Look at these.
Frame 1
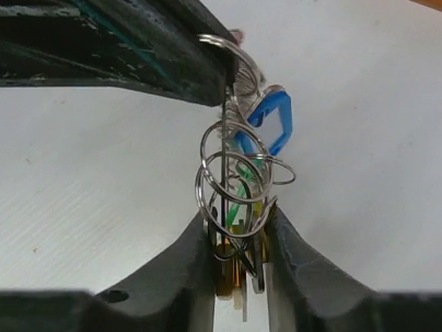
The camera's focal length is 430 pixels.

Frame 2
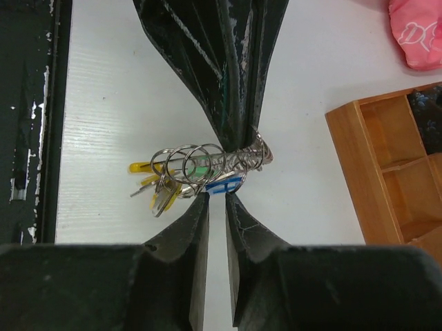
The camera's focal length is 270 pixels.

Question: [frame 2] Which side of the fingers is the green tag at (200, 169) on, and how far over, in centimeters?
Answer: left by 0.8

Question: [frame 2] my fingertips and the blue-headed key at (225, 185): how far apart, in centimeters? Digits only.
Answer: 1.6

